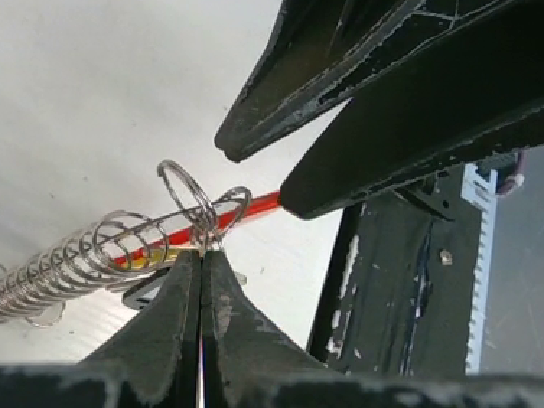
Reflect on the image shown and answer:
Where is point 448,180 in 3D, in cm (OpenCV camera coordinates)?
(13.4, -1.8, 45.0)

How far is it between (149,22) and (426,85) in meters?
0.248

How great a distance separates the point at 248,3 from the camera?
15.67 inches

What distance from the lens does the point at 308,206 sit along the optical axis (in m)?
0.146

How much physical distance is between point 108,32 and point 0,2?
0.062 m

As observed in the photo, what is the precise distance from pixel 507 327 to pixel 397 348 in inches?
4.59

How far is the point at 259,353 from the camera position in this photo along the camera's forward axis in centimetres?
8.2

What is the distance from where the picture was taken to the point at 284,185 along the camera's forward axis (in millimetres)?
156

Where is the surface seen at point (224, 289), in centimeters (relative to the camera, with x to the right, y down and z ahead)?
(-1.0, 1.7, 11.2)

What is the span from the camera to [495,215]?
481mm

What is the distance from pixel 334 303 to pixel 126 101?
18.0cm

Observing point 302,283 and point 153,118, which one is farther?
point 302,283

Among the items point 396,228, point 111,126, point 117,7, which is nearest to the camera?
point 111,126

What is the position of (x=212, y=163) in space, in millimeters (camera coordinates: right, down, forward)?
(-36, -25, 340)

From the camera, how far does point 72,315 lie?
26.7 cm

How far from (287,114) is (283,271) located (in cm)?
23.4

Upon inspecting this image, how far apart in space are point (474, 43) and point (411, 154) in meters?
0.031

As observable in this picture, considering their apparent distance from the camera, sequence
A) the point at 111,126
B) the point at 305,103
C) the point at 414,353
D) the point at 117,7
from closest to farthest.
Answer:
the point at 305,103 → the point at 111,126 → the point at 117,7 → the point at 414,353

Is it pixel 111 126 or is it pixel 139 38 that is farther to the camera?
pixel 139 38

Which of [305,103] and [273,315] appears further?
[273,315]

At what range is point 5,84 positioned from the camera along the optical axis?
27.9cm

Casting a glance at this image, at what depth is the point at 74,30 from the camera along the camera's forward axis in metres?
0.312

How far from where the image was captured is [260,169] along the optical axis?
360 millimetres
